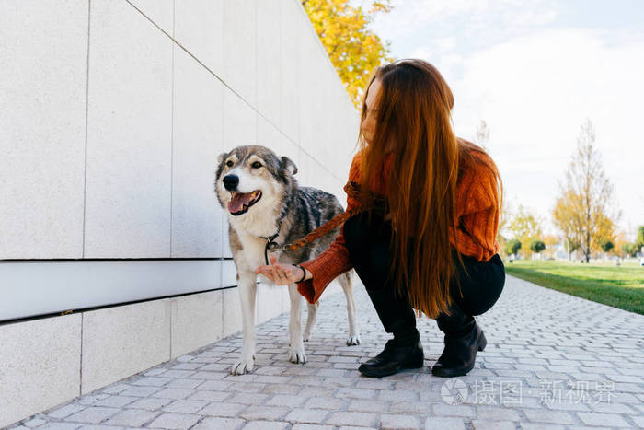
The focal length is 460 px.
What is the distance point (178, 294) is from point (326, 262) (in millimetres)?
1443

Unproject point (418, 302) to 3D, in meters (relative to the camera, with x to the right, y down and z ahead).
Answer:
(0.60, 0.55, 2.89)

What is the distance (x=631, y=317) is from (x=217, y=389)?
223 inches

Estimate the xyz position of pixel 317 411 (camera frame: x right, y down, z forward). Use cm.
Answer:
(-2, 101, 238)

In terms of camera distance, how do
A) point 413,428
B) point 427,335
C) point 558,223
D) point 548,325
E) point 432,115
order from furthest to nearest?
point 558,223
point 548,325
point 427,335
point 432,115
point 413,428

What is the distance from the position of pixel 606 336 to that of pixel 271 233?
3532mm

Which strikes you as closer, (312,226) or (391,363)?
(391,363)

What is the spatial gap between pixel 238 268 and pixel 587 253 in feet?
121

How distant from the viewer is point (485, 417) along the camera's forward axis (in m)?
2.24

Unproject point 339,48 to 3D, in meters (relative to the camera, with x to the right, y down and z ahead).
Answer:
(0.69, -6.40, 17.78)

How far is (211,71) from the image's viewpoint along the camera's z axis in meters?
4.48

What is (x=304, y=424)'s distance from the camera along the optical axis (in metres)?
2.20

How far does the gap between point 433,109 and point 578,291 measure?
925 centimetres

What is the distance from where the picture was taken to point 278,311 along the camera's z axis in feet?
20.6

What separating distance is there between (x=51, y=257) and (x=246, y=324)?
4.60ft

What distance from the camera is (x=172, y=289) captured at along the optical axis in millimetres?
3643

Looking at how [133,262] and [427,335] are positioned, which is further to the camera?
[427,335]

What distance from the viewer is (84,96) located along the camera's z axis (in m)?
2.69

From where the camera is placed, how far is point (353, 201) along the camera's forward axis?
319 cm

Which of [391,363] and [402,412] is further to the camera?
[391,363]

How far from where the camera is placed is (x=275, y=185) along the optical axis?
11.3 ft

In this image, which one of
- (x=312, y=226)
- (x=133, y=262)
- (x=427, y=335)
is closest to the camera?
(x=133, y=262)

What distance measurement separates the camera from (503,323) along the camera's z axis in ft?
18.0
